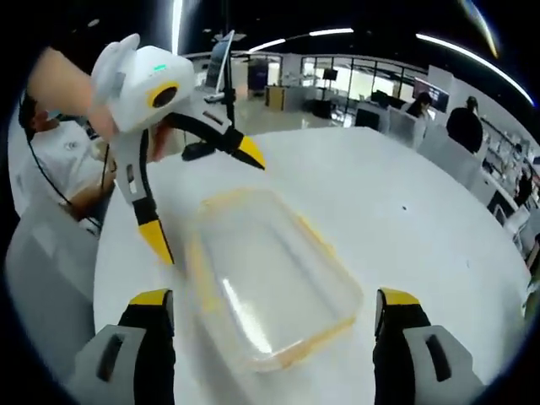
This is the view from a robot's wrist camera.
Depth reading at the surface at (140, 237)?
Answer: 23.5 centimetres or so.
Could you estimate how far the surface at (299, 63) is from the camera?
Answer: Around 383.5 centimetres.
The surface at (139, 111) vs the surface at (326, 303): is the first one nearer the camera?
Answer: yes
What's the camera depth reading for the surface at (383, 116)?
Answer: The camera is 306.9 centimetres from the surface at (383, 116).
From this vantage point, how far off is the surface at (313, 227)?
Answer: Roughly 27.1 centimetres.
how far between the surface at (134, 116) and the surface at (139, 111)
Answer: Roughly 0.6 centimetres.
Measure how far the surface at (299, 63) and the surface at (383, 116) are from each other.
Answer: Roughly 280.4 centimetres.
